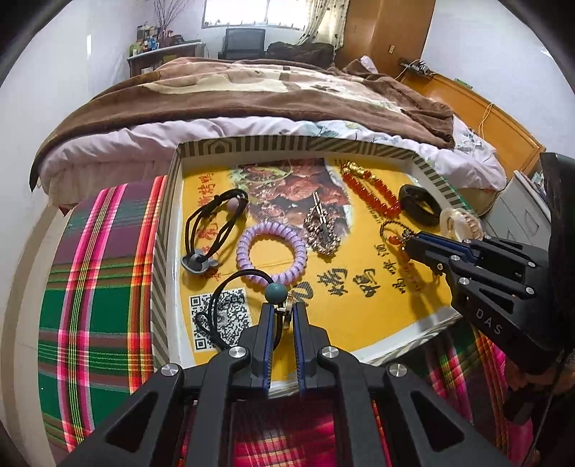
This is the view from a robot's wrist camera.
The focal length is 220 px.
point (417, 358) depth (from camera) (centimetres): 13.2
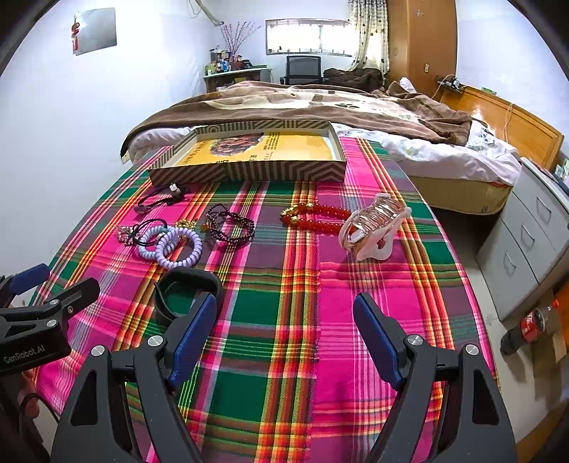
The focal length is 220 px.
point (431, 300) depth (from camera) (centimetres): 16.6
